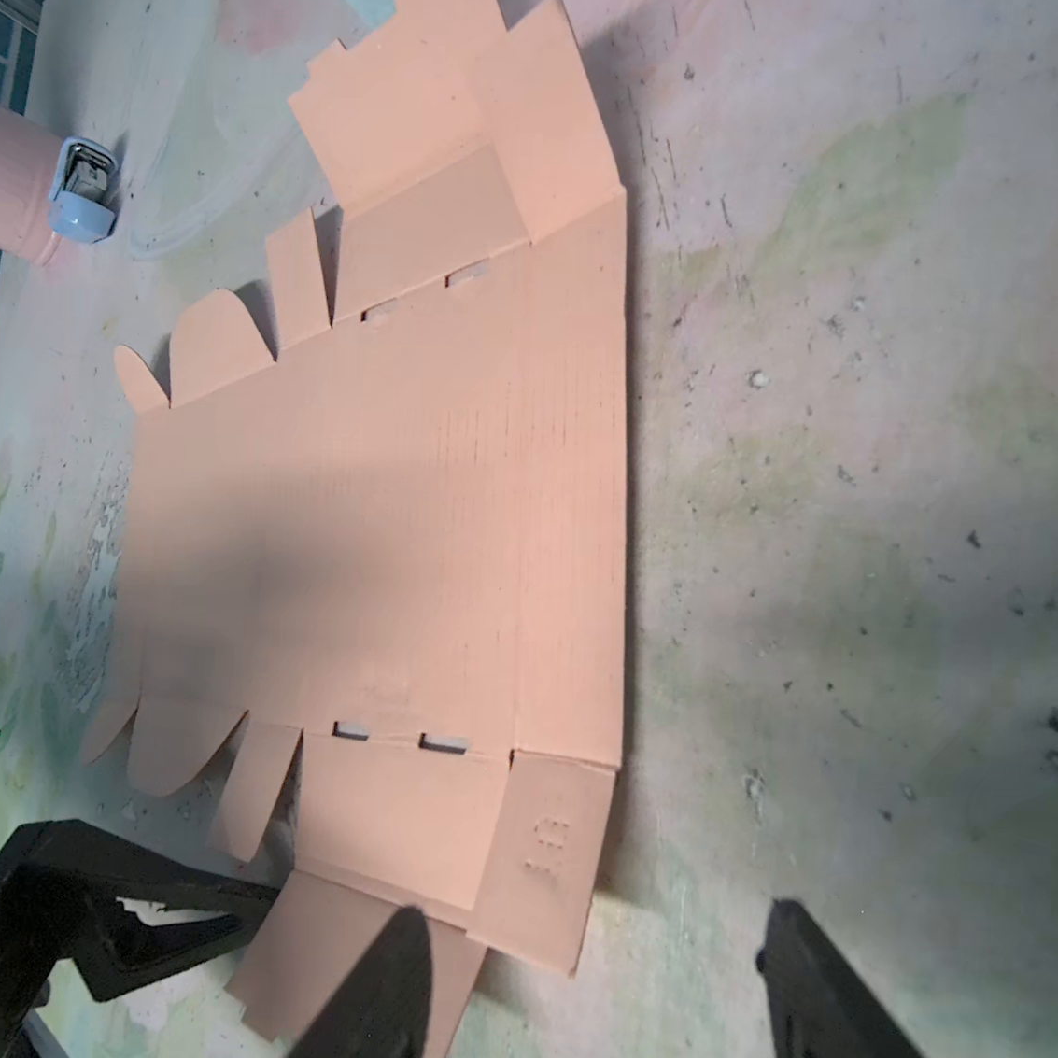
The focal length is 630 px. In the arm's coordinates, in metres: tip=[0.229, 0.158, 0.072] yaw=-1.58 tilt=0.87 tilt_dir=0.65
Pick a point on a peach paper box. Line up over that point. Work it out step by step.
Peach paper box: pixel (370, 571)
Where the gripper would land: (737, 857)
Offset right in the picture ≈ -0.131 m
Offset up in the picture ≈ 0.075 m
Picture right, in the arm's axes = (cos(yaw), sin(yaw)) = (cos(-1.58), sin(-1.58)) = (-0.009, -1.000)
Picture up, in the arm's axes = (-sin(yaw), cos(yaw)) = (1.000, -0.009)
Move = offset right × picture right + offset up × picture up = -0.131 × (-0.009, -1.000) + 0.075 × (1.000, -0.009) = (0.076, 0.130) m
Target = tip + move = (0.229, 0.158) + (0.076, 0.130) = (0.305, 0.288) m
Length of the move = √(0.076² + 0.130²) = 0.151 m
Lined up to begin with (within 0.02 m)? 0.151 ≥ 0.02, so no
